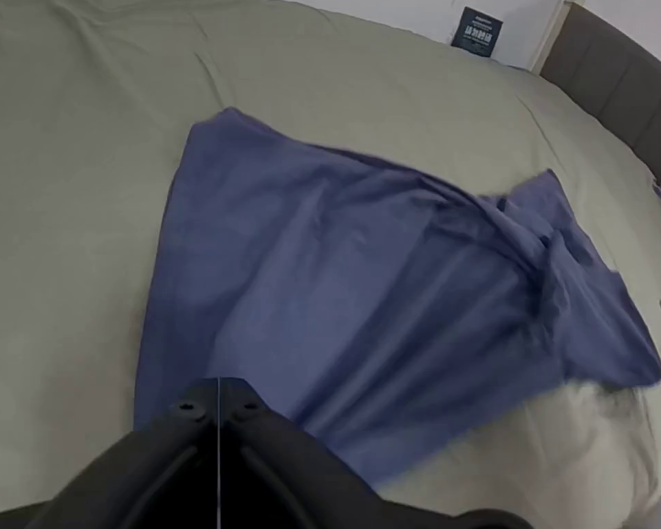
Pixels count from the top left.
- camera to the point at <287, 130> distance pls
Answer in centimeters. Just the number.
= 43
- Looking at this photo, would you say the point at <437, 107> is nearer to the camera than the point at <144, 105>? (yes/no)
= No.
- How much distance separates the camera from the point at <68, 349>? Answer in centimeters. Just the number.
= 21
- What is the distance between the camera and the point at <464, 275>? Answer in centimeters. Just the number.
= 37
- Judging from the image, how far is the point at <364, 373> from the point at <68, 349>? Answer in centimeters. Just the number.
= 20
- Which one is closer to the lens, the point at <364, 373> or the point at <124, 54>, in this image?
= point at <364, 373>
